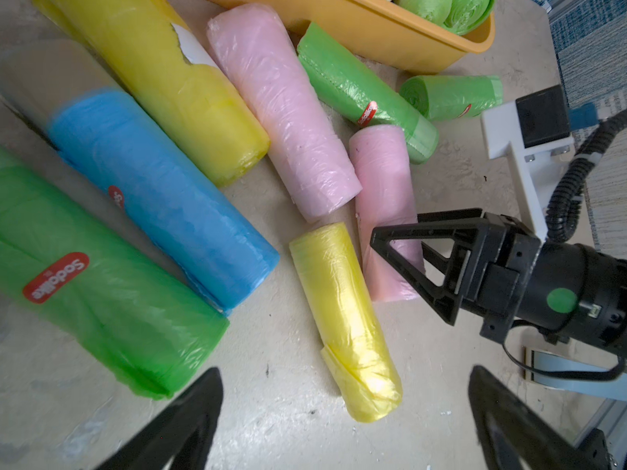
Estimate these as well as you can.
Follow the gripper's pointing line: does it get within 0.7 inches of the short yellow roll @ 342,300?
No
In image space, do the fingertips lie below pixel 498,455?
No.
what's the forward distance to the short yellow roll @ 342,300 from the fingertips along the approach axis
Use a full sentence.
Looking down the gripper's axis, the fingertips are behind the short yellow roll @ 342,300 by 3.0 inches.
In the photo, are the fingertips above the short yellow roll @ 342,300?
No.
